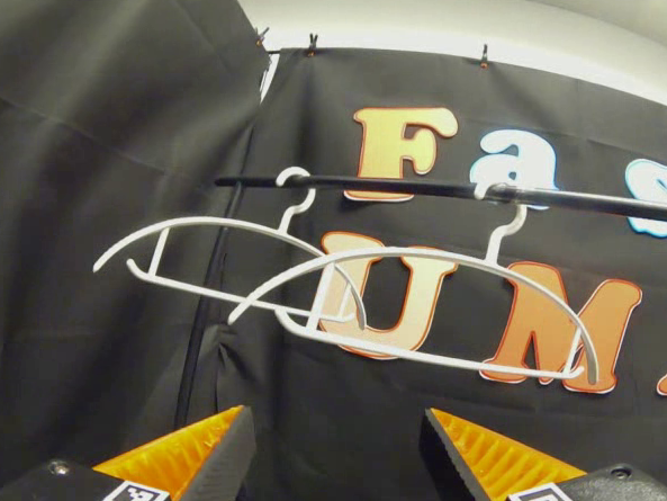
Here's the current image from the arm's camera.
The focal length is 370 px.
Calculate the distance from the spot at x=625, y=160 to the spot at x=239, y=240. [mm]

approx. 1025 millimetres

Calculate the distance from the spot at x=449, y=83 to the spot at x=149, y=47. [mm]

approx. 742 millimetres

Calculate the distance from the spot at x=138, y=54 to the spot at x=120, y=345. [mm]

approx. 695 millimetres

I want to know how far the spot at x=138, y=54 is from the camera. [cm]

approx. 56.0 centimetres

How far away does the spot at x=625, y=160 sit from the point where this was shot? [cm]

approx. 66.9 centimetres

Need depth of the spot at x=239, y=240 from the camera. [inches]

approx. 33.8 inches

